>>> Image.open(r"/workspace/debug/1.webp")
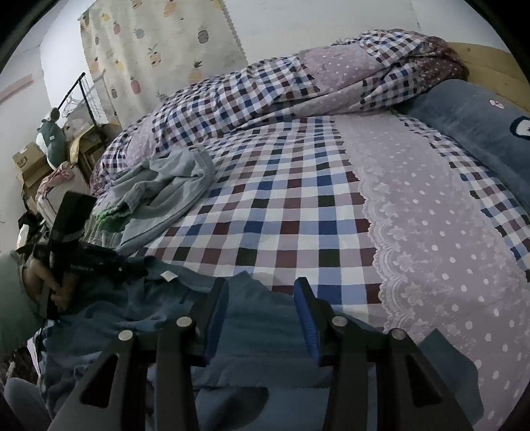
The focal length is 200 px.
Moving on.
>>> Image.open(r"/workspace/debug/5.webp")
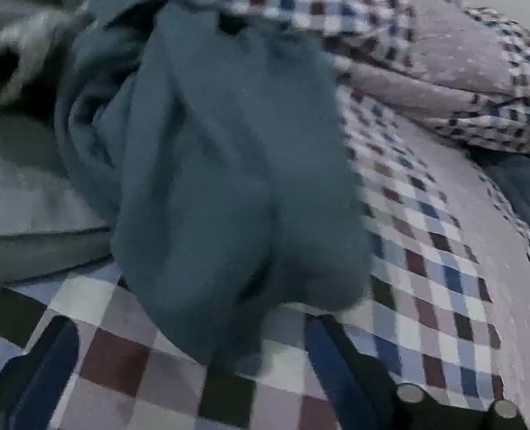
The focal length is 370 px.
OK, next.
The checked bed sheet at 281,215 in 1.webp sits twenty-eight centimetres from the camera.
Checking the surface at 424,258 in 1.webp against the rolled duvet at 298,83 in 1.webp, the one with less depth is the surface at 424,258 in 1.webp.
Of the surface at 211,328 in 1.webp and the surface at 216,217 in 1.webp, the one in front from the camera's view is the surface at 211,328 in 1.webp.
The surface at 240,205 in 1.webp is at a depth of thirty-two centimetres.
